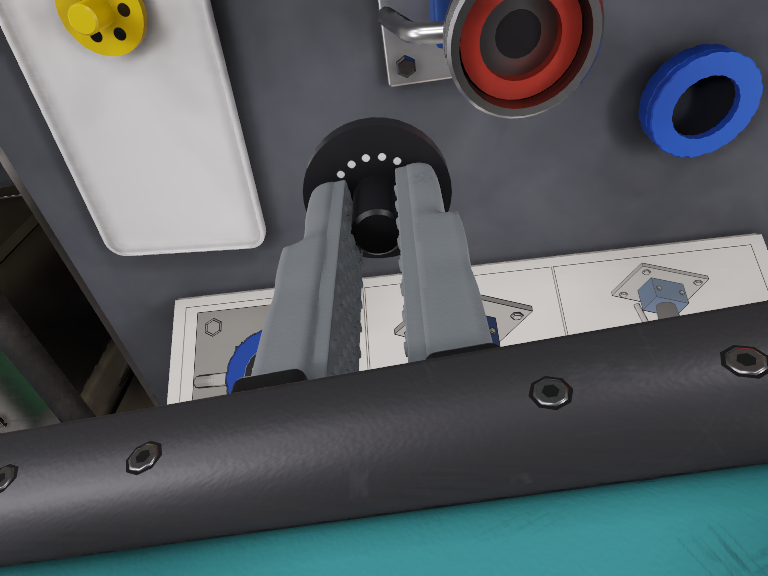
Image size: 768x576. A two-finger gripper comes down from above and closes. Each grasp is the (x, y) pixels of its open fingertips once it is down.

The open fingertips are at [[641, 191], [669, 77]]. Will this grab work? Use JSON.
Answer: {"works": false, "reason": "finger_hits_object"}

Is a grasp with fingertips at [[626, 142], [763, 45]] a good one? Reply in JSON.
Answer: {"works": true}

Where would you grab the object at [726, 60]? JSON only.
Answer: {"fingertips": [[640, 157], [754, 32]]}

